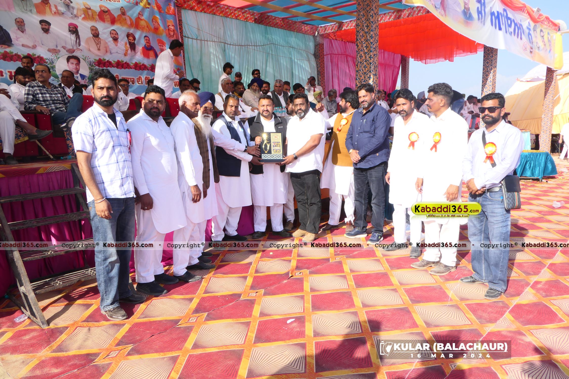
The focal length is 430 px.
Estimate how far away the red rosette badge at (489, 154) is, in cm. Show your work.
Opposite edges: (491, 142), (490, 163)
True size ~ 17.7 cm
Apparent size = sqrt((491 - 490)**2 + (163 - 142)**2) = 21 px
Distance = focal length * true size / apparent size = 430 * 17.7 / 21 = 362.4 cm
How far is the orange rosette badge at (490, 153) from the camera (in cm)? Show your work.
Opposite edges: (490, 141), (490, 163)
True size ~ 17.7 cm
Apparent size = 163 - 141 = 22 px
Distance = focal length * true size / apparent size = 430 * 17.7 / 22 = 346.0 cm
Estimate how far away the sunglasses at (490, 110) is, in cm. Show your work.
Opposite edges: (478, 107), (502, 107)
True size ~ 19.7 cm
Apparent size = 502 - 478 = 24 px
Distance = focal length * true size / apparent size = 430 * 19.7 / 24 = 353.0 cm
